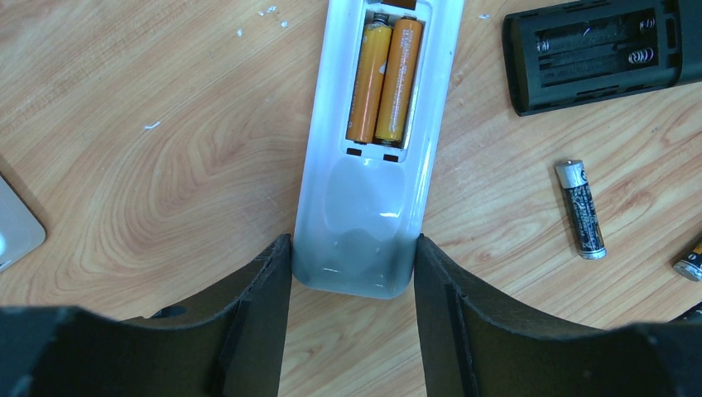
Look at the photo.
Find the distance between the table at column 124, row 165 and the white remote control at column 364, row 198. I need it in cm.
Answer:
10.1 cm or so.
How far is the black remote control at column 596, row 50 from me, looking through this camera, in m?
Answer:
The depth is 0.142 m.
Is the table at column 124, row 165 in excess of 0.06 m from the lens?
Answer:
yes
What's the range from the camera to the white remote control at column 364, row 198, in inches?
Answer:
It's 5.3 in away.
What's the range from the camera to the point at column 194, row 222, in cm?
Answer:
15.1 cm or so.
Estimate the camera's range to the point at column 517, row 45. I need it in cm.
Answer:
I'd estimate 13.8 cm.
